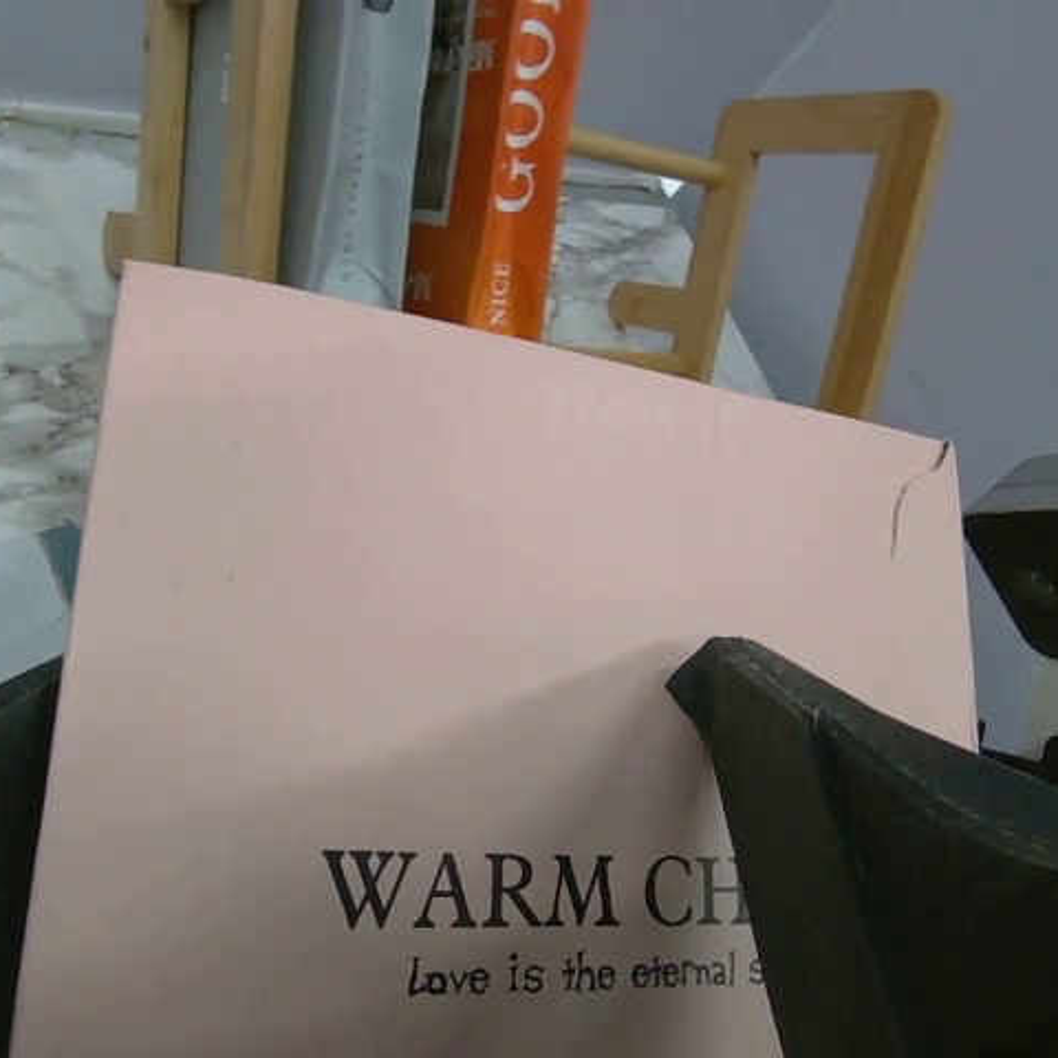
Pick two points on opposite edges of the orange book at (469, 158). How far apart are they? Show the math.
Actual size ≈ 4.7 cm
Edge pixels: (420, 152), (560, 170)
Apparent size = sqrt((560 - 420)^2 + (170 - 152)^2) = 141 px
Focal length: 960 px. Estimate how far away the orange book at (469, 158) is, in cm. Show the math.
Distance = focal length * actual size / apparent size = 960 * 4.7 / 141 = 32.0 cm
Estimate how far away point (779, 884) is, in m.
0.116
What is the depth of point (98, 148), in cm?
52.4
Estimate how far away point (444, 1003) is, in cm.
12.4
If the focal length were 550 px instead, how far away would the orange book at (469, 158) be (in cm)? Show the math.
Distance = focal length * actual size / apparent size = 550 * 4.7 / 141 = 18.3 cm
